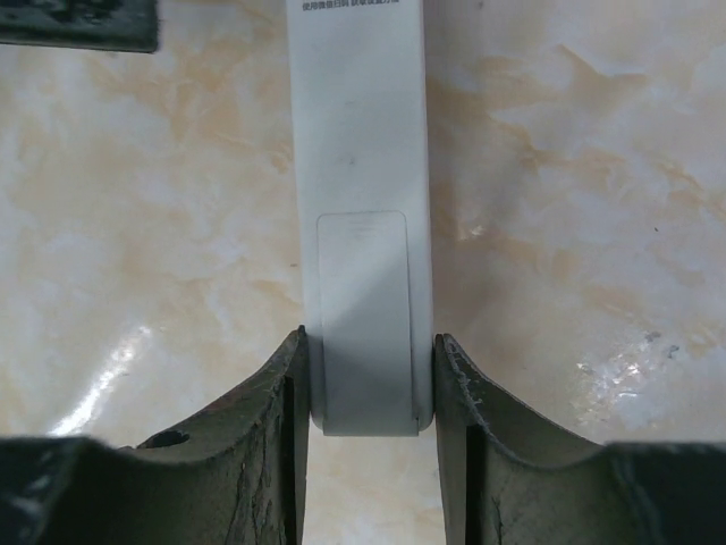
1. Where along the depth axis is the point at [705, 190], counting from the camera in centimeters?
approximately 13.8 centimetres
2. For my depth test, please say which of the point at [222, 134] and the point at [109, 355] is the farther object.
the point at [109, 355]
3. Checking: how far is the point at [437, 338] from my camera right now in centimeters?
approximately 13.8 centimetres
